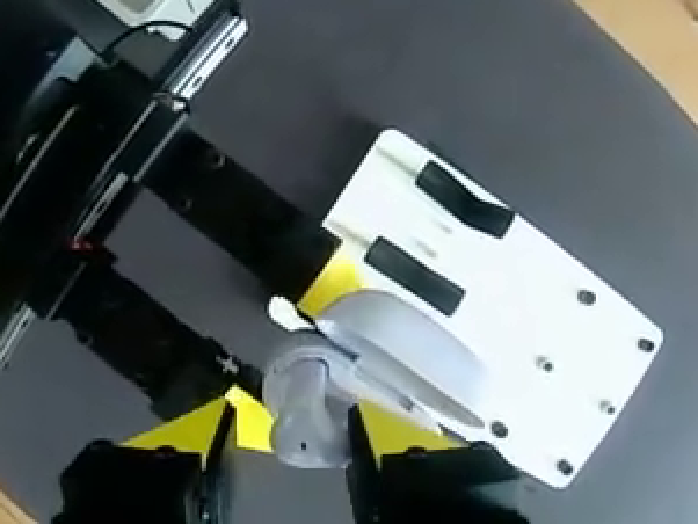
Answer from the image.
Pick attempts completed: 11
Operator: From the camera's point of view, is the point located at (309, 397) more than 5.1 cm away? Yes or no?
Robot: Yes.
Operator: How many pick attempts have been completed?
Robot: 11 pick attempts have been completed.
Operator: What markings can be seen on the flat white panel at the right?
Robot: Dark strips and small round dots
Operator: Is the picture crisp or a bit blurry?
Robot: A bit blurry
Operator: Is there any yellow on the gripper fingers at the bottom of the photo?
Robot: Yes, there is.
